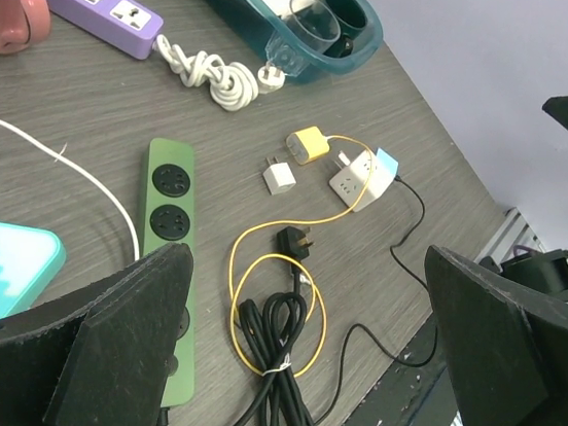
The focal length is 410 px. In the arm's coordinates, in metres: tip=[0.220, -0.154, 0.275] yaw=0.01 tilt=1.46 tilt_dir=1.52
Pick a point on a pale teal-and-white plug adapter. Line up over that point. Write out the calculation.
Pale teal-and-white plug adapter: pixel (347, 183)
Where the gripper would land: (141, 365)
Gap right in the picture ≈ 0.201 m
Gap up in the picture ≈ 0.242 m
Picture right, in the arm's axes = (cos(yaw), sin(yaw)) = (cos(0.01), sin(0.01)) = (1.000, 0.010)
Picture up, in the arm's axes = (-sin(yaw), cos(yaw)) = (-0.010, 1.000)
Move = gap right * picture right + gap up * picture up = 0.201 * (1.000, 0.010) + 0.242 * (-0.010, 1.000) = (0.199, 0.244) m
Target = tip + move = (0.220, -0.154) + (0.199, 0.244) = (0.419, 0.090) m
Length of the move = sqrt(0.199^2 + 0.244^2) = 0.315 m
Already lined up (within 0.02 m)? 0.315 >= 0.02, so no
